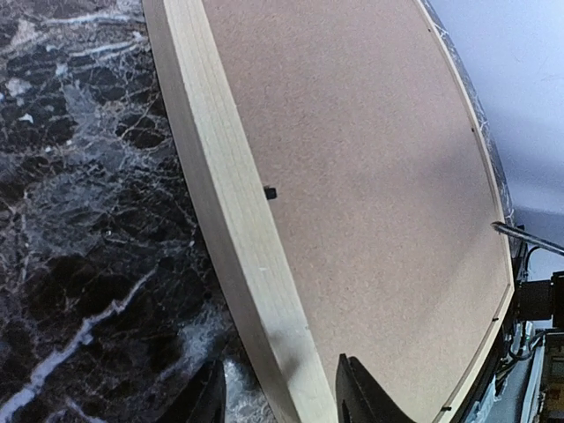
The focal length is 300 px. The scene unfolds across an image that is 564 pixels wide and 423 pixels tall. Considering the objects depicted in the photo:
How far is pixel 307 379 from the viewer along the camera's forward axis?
106 millimetres

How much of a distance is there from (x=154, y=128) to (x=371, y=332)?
0.474 ft

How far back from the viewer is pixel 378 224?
6.42 inches

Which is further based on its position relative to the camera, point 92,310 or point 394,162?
point 394,162

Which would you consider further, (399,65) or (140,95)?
(399,65)

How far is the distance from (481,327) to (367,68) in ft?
0.858

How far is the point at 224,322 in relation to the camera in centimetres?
11.7

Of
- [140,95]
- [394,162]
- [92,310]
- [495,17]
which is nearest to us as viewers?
[92,310]

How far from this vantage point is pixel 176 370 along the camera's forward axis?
10.2 cm

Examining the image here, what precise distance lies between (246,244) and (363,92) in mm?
134

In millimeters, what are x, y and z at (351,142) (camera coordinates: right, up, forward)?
(43, 39, 162)

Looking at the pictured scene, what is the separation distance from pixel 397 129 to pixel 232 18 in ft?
0.425

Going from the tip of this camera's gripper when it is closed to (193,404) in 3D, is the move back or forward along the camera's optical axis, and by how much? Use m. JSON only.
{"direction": "back", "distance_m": 0.029}

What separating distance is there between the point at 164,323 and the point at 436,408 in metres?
0.211

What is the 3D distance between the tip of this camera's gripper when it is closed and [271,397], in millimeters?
35

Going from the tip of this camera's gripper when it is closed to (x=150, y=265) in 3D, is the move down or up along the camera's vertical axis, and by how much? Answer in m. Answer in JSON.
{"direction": "up", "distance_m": 0.034}

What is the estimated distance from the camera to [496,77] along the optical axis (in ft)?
1.352

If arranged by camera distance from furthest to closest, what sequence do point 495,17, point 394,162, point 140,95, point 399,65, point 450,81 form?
point 495,17 > point 450,81 > point 399,65 > point 394,162 > point 140,95

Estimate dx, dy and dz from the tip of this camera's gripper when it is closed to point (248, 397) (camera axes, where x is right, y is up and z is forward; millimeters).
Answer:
(-14, -27, 23)

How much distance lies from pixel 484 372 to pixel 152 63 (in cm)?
43.7

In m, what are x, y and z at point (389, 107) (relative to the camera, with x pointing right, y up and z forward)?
(0.081, 0.073, 0.193)

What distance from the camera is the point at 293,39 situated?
154 millimetres

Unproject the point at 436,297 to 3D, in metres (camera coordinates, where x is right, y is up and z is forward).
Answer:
(0.117, -0.061, 0.190)

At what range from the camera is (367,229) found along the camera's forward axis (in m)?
0.157

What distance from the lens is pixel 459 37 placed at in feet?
1.378

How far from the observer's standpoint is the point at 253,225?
0.105m

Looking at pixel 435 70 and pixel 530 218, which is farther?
pixel 530 218
